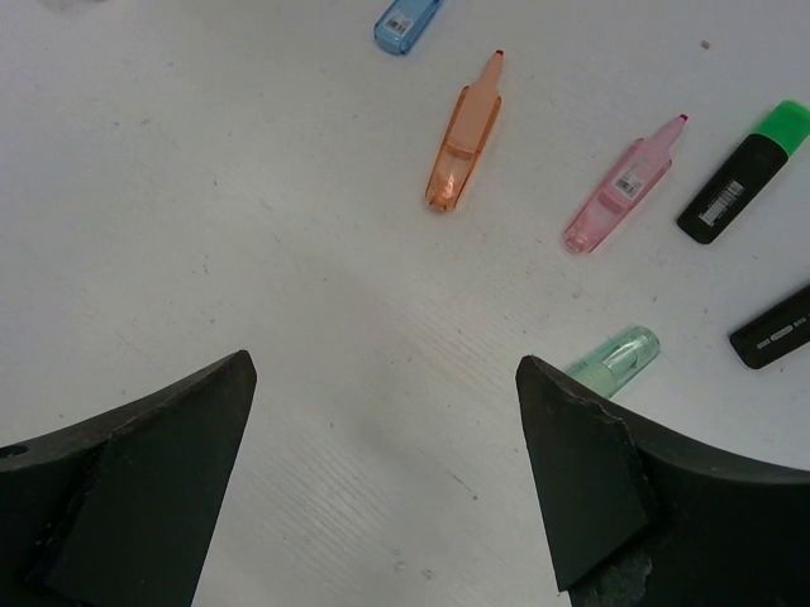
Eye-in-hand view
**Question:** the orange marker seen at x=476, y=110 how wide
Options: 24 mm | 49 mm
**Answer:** 24 mm

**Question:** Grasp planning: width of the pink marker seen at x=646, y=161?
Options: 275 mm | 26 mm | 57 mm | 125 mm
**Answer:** 26 mm

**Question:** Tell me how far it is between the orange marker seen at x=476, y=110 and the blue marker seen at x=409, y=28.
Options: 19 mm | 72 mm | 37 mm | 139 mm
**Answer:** 72 mm

